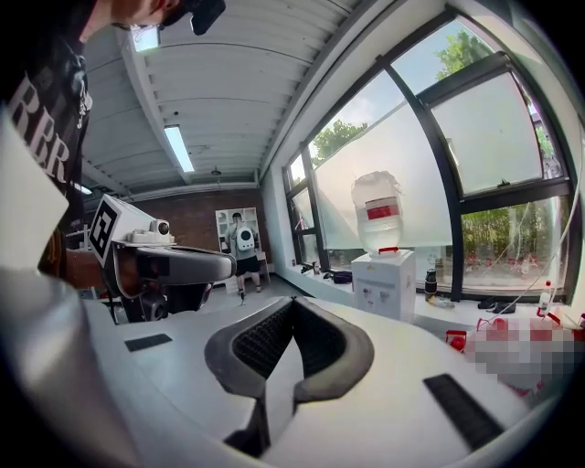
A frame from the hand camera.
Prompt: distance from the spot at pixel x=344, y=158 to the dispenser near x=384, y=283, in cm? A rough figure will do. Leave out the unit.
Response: 149

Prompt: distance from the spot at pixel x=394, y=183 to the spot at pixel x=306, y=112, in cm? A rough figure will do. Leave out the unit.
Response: 165

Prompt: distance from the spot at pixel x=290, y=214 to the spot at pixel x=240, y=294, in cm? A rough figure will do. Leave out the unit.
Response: 197

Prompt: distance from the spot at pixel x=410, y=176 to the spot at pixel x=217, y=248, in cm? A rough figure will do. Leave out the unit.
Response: 390

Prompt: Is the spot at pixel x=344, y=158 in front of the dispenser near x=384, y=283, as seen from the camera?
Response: No

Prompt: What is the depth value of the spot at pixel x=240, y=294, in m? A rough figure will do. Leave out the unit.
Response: 2.52

